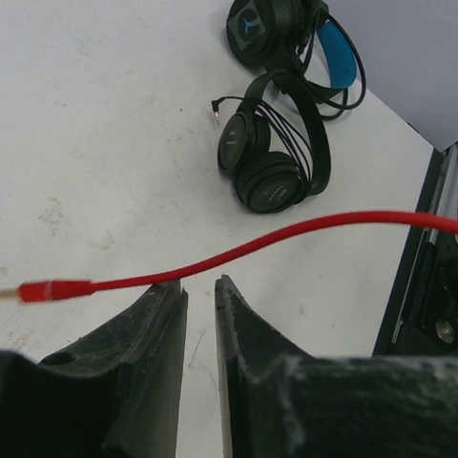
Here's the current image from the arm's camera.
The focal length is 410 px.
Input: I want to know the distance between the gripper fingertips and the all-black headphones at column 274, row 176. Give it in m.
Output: about 0.286 metres
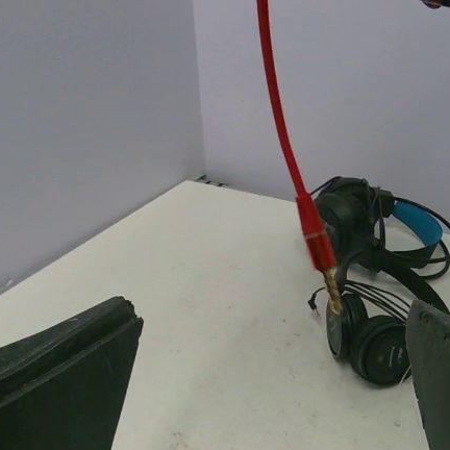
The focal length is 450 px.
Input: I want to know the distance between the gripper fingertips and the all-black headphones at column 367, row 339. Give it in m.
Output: about 0.316 metres
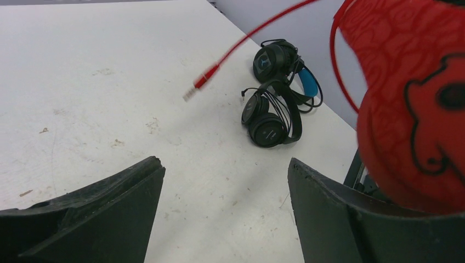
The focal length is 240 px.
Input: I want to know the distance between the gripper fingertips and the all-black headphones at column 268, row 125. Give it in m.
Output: about 0.325 metres
